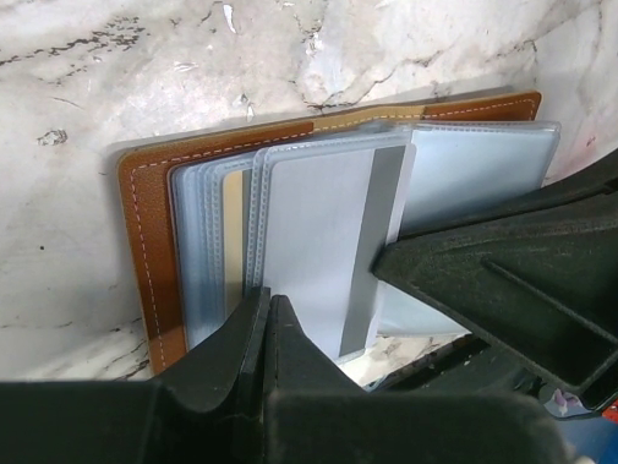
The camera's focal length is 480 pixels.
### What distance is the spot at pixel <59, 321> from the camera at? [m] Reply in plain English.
Looking through the camera, the spot at pixel <59, 321> is about 0.129 m away.

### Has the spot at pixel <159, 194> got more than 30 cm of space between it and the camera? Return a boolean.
false

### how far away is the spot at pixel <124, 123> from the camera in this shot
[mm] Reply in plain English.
Looking through the camera, the spot at pixel <124, 123> is about 115 mm away.

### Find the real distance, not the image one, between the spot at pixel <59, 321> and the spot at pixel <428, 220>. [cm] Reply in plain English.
The estimated distance from the spot at pixel <428, 220> to the spot at pixel <59, 321> is 12.7 cm.

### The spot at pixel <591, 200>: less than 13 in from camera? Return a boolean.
true

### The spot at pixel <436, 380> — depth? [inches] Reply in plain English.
The estimated depth of the spot at pixel <436, 380> from the camera is 11.5 in.

